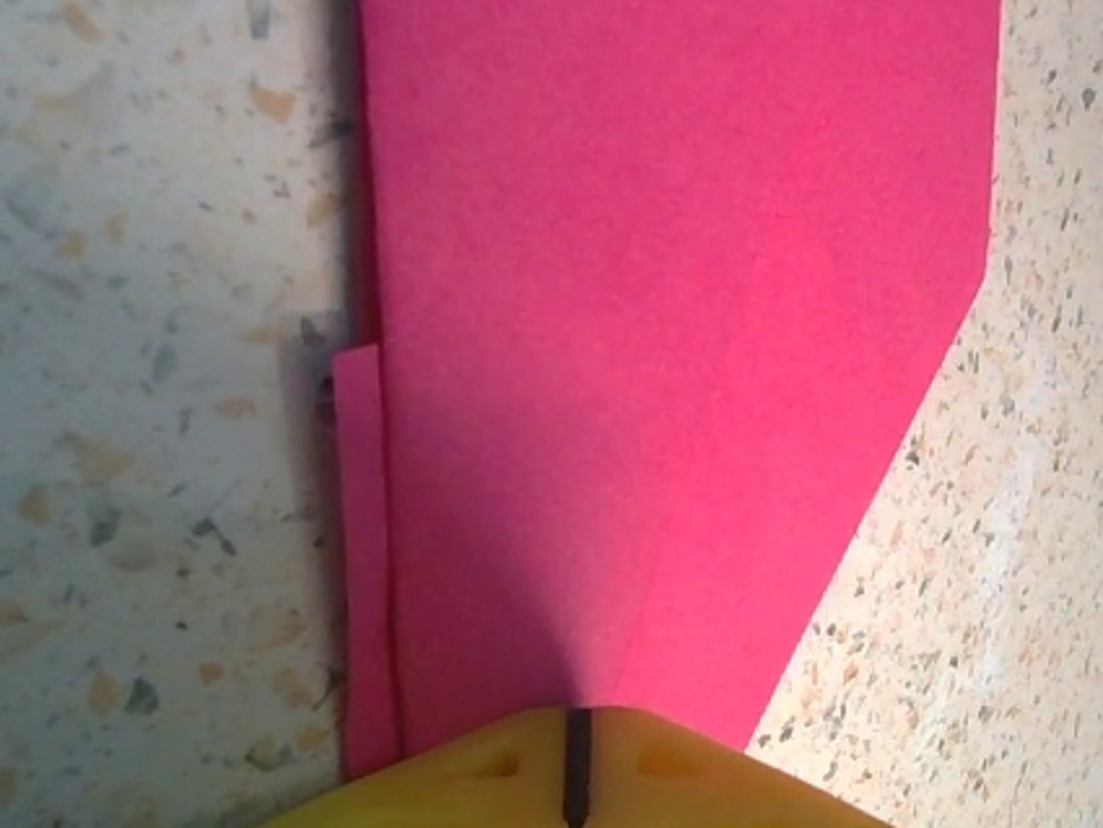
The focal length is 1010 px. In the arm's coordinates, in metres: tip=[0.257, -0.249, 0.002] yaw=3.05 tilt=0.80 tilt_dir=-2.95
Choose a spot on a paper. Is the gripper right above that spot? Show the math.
Paper: at (668, 240)
Where the gripper would land: (555, 750)
Error right in the picture: about 0.011 m
Error up in the picture: about 0.047 m
Picture right, in the arm's axes = (cos(yaw), sin(yaw)) = (cos(3.05), sin(3.05)) = (-0.996, 0.091)
Picture up, in the arm's axes = (-sin(yaw), cos(yaw)) = (-0.091, -0.996)
Move = error right * picture right + error up * picture up = 0.011 * (-0.996, 0.091) + 0.047 * (-0.091, -0.996) = (-0.015, -0.046) m
Target = tip + move = (0.257, -0.249) + (-0.015, -0.046) = (0.242, -0.295) m
Distance to move = sqrt((-0.015)^2 + (-0.046)^2) = 0.048 m
Lined up (within 0.02 m)? 0.048 >= 0.02, so no
